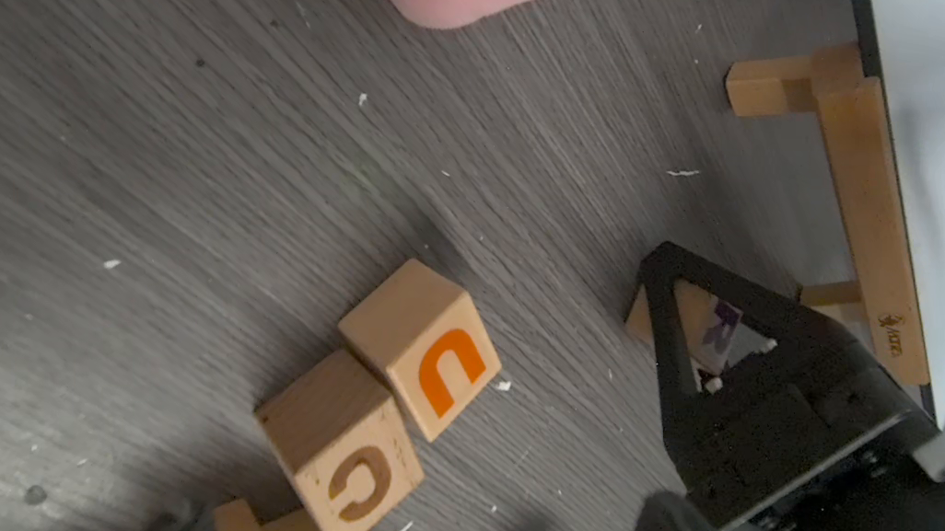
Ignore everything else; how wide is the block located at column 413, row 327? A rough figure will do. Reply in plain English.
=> roughly 4 cm
